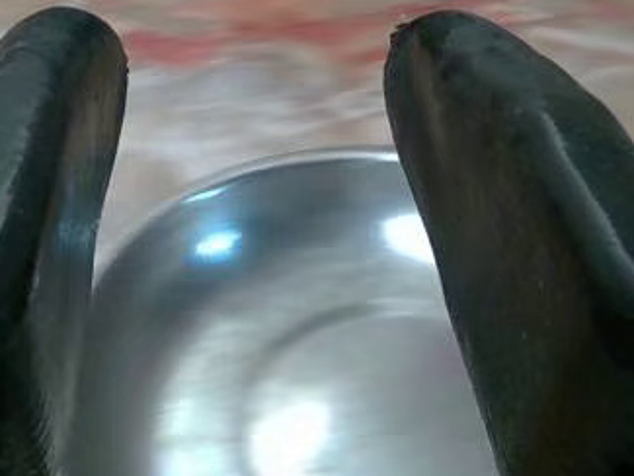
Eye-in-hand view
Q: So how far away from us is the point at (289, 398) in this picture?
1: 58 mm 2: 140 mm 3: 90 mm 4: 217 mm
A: 4
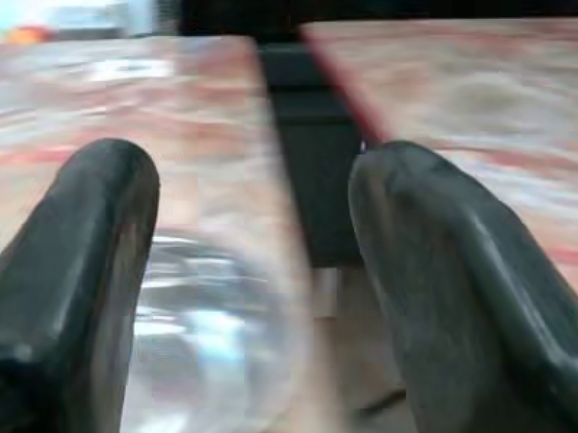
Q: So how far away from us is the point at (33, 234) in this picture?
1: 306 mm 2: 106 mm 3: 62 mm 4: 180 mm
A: 3
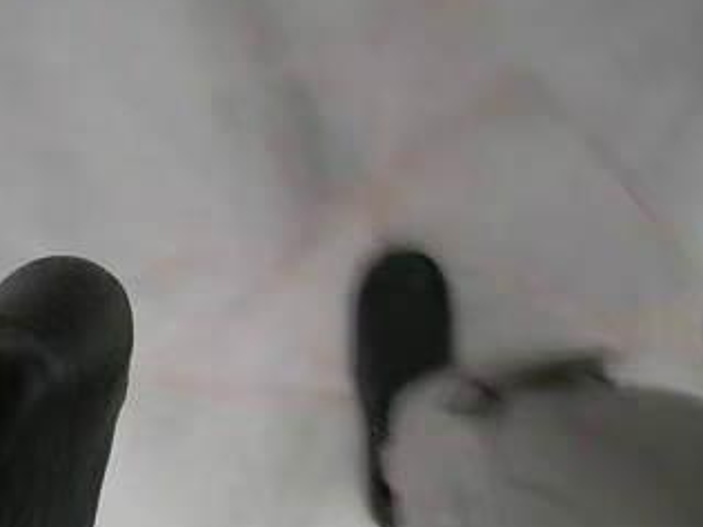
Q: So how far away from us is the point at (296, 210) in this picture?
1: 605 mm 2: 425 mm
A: 1
